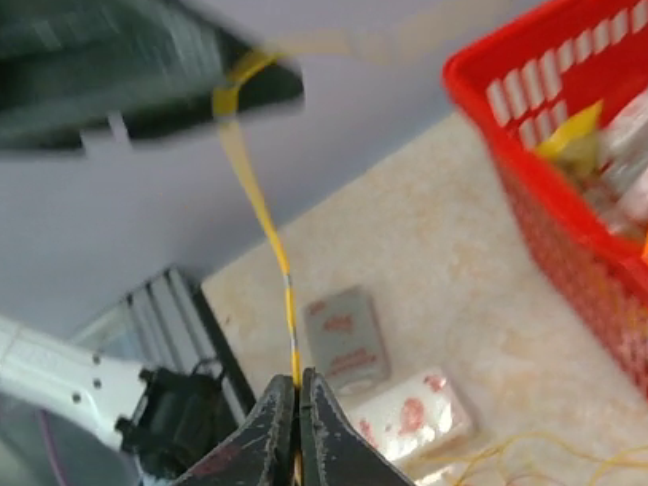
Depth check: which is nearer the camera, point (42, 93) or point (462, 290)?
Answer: point (42, 93)
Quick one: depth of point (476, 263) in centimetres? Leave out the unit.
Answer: 66
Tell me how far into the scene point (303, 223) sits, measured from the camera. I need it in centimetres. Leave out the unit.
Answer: 80
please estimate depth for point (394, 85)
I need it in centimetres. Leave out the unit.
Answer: 82
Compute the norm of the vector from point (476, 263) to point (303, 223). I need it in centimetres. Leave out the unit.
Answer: 24
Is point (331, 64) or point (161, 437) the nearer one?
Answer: point (161, 437)
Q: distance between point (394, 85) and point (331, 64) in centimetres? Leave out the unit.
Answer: 10
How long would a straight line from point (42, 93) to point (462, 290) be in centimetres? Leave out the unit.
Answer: 52
